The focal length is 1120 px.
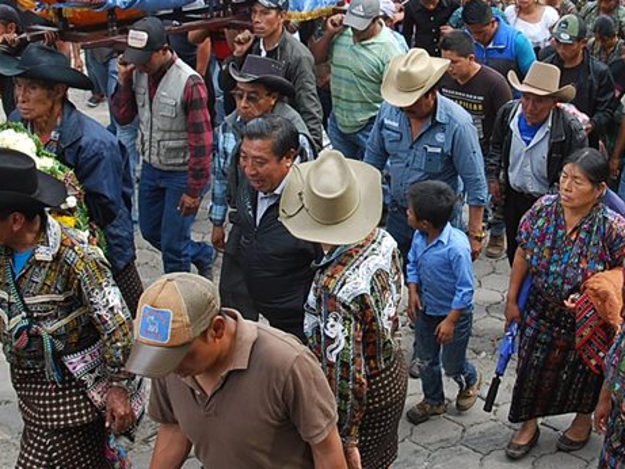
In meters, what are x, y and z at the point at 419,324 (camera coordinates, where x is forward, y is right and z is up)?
(5.05, 0.48, -0.40)

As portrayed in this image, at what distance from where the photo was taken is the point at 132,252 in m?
4.90

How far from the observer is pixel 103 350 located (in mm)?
3916

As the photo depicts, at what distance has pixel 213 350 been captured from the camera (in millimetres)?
3034

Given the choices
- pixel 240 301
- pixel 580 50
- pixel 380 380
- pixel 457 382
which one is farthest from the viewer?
pixel 580 50

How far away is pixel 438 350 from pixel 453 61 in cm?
176

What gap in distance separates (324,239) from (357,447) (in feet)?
2.24

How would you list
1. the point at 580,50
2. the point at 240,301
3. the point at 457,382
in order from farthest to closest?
the point at 580,50, the point at 457,382, the point at 240,301

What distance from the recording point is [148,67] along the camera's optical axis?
5623 millimetres

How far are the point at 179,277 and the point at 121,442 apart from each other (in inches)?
87.1

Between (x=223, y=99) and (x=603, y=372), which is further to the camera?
(x=223, y=99)

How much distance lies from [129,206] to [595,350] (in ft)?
7.49

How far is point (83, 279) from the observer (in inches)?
150

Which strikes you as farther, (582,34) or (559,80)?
(582,34)

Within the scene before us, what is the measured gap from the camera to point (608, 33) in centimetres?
688

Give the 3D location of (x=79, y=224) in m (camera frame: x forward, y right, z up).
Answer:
(4.29, -0.87, 0.04)

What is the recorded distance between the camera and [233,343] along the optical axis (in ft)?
10.1

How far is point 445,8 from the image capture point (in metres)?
7.99

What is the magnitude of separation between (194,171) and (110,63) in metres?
2.39

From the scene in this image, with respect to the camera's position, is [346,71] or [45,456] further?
[346,71]

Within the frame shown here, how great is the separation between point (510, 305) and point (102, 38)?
378 cm

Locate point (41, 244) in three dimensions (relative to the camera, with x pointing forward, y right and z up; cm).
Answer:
(379, -89, -3)

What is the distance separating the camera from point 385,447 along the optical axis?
12.7ft
